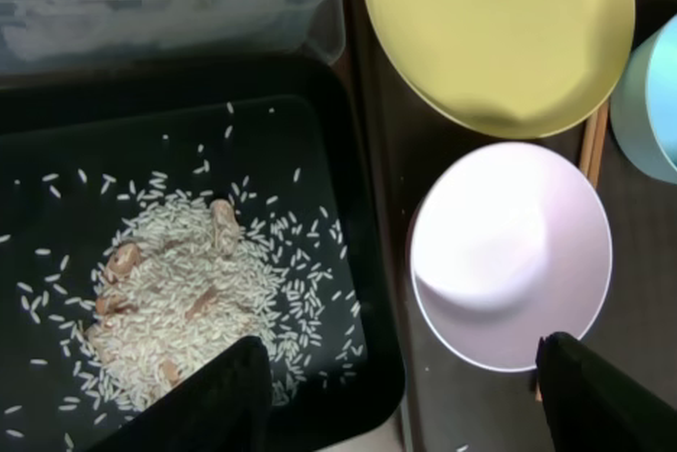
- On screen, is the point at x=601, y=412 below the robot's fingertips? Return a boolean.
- true
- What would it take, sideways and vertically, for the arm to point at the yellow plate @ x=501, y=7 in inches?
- right: 2.6 inches / up: 1.8 inches
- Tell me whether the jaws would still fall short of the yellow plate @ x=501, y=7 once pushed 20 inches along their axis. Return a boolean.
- false
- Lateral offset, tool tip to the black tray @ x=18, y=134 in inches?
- left: 7.1 inches
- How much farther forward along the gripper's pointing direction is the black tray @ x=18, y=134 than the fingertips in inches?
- 5.5 inches
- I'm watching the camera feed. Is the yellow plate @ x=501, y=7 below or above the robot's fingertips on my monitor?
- above
